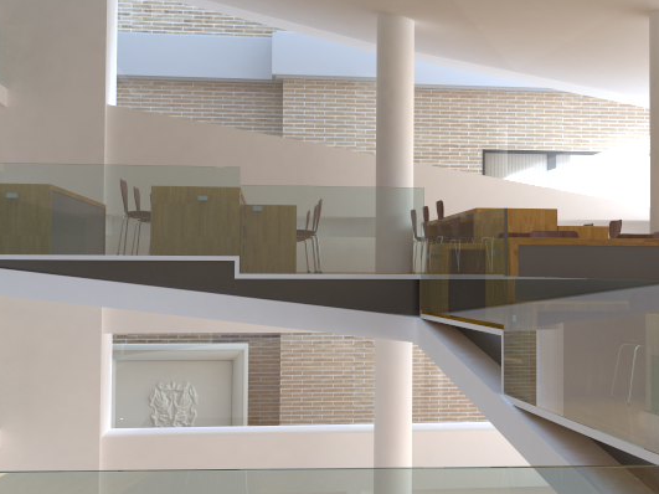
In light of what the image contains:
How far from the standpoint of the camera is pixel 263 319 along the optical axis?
9635 millimetres

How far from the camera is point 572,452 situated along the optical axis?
598cm

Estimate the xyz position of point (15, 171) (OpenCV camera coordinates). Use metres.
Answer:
(-2.61, -0.63, 9.53)

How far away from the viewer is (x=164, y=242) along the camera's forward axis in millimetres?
9579

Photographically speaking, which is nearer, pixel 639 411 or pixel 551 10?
pixel 639 411

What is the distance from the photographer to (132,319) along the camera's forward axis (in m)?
14.0

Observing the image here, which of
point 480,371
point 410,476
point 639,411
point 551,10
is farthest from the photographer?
point 551,10

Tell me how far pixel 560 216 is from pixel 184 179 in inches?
250

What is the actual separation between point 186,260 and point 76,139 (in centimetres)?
489

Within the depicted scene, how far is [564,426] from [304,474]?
3515mm

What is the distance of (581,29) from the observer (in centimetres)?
1143

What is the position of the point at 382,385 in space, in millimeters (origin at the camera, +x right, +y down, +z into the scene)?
(599, 1542, 12303)

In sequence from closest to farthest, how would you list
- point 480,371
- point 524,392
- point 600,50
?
1. point 524,392
2. point 480,371
3. point 600,50

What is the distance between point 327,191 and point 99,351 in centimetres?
531

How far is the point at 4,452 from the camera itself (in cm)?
1376

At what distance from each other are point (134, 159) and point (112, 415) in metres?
3.21

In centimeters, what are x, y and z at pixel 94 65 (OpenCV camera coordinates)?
(-287, -224, 1390)

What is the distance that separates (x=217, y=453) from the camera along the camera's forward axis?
14.0 metres

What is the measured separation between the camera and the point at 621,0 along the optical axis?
10.1 metres

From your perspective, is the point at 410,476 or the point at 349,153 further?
the point at 349,153

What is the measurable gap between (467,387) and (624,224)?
745cm

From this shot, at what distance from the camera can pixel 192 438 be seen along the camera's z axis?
45.9 feet

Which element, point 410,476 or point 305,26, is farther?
point 305,26
